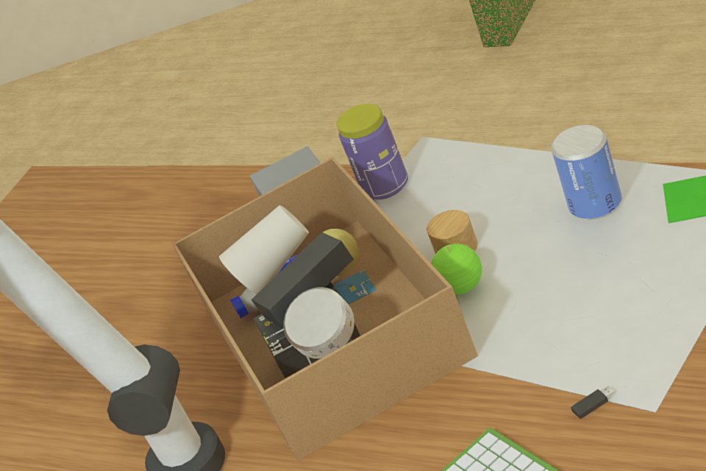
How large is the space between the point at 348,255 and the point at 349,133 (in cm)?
26.2

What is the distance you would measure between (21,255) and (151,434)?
27.9 centimetres

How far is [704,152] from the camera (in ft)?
9.682

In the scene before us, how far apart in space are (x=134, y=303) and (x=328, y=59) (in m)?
1.948

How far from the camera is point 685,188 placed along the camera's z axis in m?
1.781

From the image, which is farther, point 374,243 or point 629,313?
point 374,243

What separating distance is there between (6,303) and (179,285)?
1.026 feet

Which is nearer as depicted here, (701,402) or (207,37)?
(701,402)

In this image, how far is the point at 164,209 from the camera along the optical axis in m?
2.169

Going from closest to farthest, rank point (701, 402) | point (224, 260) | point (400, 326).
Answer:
point (701, 402) → point (400, 326) → point (224, 260)

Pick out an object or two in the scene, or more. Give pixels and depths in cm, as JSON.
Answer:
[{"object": "jar", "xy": [372, 151], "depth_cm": 193.1}, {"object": "cylinder", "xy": [451, 230], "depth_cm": 180.3}]

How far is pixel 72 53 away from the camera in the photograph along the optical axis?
436.4 cm

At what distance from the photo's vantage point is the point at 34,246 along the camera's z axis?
221.3 cm

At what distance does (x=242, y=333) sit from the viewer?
6.069 feet

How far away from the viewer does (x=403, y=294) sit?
1.801 meters

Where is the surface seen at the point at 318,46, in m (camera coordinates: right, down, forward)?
(-0.101, -0.554, 3.907)

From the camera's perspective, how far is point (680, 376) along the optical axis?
153.3cm

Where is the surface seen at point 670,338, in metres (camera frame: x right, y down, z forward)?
(0.378, 0.122, 1.583)
